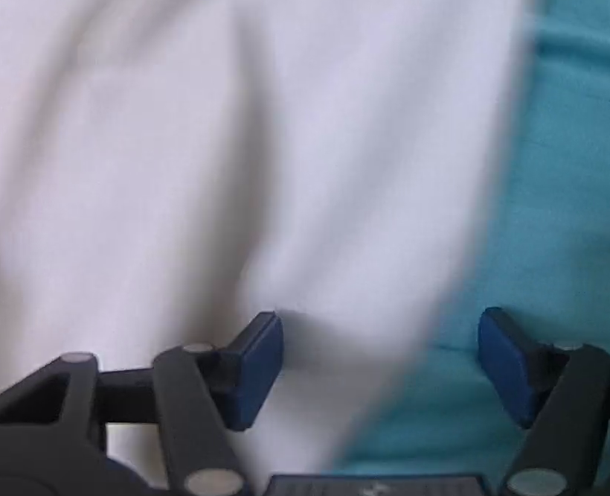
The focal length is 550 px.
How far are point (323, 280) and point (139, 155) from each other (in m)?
0.09

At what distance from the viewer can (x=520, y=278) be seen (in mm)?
168

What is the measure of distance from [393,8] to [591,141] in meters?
0.09

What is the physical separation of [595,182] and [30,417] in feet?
0.56

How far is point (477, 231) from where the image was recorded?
0.17 metres

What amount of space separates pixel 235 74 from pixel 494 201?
0.10 m

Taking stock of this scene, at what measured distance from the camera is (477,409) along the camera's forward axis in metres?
0.16

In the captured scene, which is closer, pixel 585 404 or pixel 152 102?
pixel 585 404

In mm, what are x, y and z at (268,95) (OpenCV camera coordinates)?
(-14, -55, 195)

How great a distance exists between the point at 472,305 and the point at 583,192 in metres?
0.05

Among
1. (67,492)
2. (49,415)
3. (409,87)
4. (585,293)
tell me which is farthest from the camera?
(409,87)

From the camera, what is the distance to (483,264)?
0.564 feet

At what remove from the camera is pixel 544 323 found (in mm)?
162

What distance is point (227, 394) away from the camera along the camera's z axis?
10.1cm

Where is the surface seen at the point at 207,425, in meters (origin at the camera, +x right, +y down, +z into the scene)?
(-0.014, 0.025, 0.075)

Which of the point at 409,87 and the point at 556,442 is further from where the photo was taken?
the point at 409,87

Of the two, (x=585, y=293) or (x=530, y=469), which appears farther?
(x=585, y=293)

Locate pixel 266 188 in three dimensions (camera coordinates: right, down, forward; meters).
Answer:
(-0.013, -0.021, 0.191)

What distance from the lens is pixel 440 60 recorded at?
181mm

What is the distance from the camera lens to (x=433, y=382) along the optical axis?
169 mm

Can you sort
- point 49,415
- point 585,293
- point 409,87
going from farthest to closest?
point 409,87 → point 585,293 → point 49,415

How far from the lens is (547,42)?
174mm

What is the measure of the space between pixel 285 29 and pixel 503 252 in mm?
115
